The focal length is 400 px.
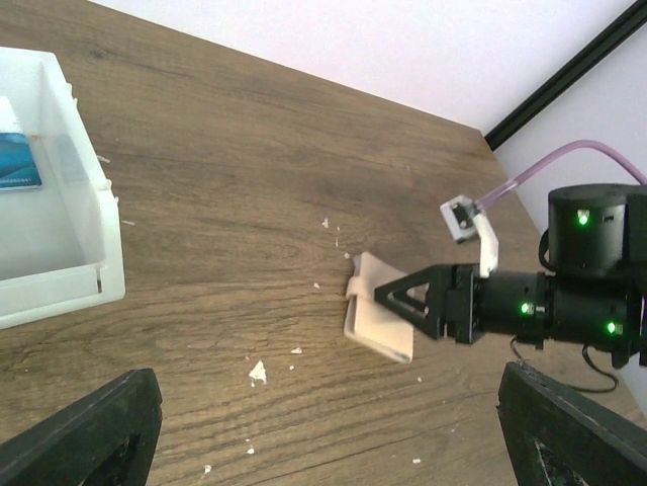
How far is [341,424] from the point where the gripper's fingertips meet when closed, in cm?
26.9

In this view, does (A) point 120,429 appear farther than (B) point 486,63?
No

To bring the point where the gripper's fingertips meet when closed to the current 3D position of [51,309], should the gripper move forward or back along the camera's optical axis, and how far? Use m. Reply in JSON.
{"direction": "forward", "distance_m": 0.147}

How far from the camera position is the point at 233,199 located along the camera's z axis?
0.407m

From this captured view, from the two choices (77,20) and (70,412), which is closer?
(70,412)

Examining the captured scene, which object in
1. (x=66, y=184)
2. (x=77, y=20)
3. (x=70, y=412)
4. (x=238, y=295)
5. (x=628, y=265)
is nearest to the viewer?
(x=70, y=412)

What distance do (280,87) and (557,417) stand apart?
561mm

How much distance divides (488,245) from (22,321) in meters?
0.346

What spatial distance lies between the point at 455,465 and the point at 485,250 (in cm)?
20.9

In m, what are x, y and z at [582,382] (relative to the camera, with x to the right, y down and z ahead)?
(0.365, 0.194, 0.561)

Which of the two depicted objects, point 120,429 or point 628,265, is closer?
point 120,429

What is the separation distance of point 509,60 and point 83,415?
2.715ft

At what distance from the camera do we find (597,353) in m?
0.623

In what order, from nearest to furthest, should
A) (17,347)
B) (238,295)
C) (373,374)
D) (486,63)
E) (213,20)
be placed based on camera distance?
(17,347)
(238,295)
(373,374)
(213,20)
(486,63)

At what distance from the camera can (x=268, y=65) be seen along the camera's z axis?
573 millimetres

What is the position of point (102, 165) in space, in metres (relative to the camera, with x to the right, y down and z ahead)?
(-0.200, -0.072, 0.350)

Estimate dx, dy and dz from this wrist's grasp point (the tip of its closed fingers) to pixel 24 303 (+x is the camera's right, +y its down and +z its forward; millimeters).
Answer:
(-180, -1, 137)

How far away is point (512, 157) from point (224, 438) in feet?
2.705

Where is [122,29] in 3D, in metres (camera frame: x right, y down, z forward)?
(-0.238, -0.251, 0.455)

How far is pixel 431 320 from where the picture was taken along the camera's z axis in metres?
0.344

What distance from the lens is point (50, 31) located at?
399mm

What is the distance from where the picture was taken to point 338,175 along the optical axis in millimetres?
518

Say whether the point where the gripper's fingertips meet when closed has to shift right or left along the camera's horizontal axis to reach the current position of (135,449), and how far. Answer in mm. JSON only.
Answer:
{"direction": "left", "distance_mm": 42}

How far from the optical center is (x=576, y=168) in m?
0.752

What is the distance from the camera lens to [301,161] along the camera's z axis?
49.6 centimetres

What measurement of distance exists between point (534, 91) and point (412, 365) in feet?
2.219

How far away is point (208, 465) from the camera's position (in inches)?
10.67
